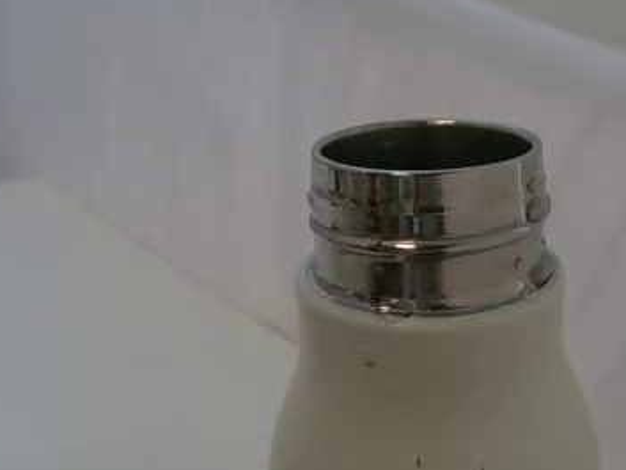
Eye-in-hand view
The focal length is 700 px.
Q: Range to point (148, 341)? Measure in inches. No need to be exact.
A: Approximately 22 in.
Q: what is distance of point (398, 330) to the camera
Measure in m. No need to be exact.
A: Looks like 0.11 m.
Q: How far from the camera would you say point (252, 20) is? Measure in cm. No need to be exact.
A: Maybe 57 cm.
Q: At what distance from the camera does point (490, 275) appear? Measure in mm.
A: Looks like 111 mm.
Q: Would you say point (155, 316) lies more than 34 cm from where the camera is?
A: Yes.
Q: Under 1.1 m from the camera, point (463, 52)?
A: Yes.
